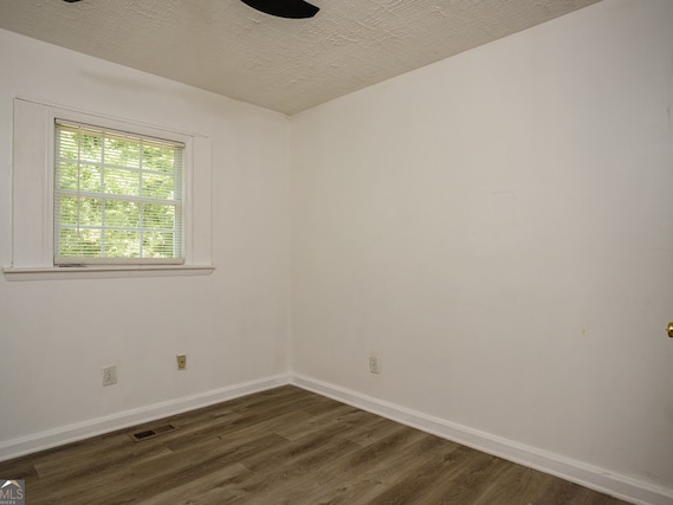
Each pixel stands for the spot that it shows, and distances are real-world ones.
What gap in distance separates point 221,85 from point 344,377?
8.18 ft

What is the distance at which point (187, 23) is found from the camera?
2.32 metres

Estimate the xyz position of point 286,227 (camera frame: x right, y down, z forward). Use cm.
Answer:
(-46, -23, 390)

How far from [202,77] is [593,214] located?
2684 millimetres

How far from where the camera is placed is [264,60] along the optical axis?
2781mm

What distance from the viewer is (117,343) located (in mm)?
2818

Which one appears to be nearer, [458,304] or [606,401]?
[606,401]

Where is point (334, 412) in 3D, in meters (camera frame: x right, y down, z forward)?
(-0.02, 1.20, 3.14)

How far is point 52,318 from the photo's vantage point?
8.39 feet

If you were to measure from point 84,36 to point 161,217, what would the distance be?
121 cm

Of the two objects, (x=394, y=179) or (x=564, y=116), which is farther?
(x=394, y=179)

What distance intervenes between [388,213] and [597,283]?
1405 mm

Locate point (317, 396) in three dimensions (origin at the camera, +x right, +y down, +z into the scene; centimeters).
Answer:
(-16, 120, 348)

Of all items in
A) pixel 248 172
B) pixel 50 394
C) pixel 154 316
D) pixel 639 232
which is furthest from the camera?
pixel 248 172

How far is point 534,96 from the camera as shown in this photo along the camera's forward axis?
239 cm

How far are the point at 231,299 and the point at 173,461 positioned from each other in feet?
4.42

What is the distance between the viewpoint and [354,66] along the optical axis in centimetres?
287

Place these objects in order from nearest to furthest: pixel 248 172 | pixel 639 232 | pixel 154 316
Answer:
pixel 639 232 < pixel 154 316 < pixel 248 172

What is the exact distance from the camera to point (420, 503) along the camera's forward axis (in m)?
1.99

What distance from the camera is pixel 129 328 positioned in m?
2.88

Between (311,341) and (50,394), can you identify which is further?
(311,341)

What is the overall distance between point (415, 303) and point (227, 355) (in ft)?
5.22

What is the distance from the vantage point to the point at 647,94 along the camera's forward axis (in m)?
2.02
